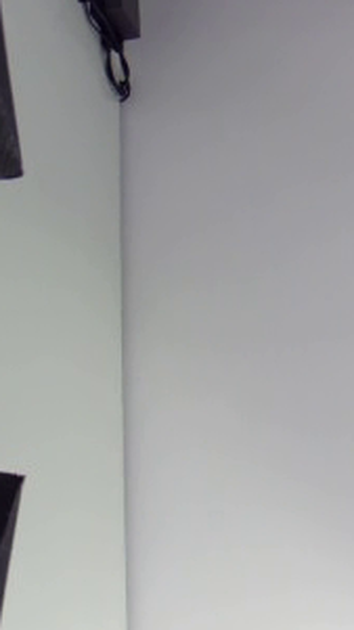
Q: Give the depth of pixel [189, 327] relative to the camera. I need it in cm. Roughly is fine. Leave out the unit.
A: 77
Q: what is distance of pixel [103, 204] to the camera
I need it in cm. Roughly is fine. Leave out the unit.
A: 72
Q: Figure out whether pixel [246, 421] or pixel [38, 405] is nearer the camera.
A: pixel [38, 405]
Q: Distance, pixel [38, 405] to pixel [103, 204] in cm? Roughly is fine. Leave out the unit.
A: 35
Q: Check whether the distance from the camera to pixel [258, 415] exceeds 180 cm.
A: No
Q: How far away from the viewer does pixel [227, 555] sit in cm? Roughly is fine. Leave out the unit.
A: 74
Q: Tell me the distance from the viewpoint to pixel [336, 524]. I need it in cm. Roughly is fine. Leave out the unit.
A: 70
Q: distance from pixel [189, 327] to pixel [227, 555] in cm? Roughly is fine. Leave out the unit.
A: 40
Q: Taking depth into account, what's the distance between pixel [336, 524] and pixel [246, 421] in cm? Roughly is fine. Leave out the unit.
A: 24
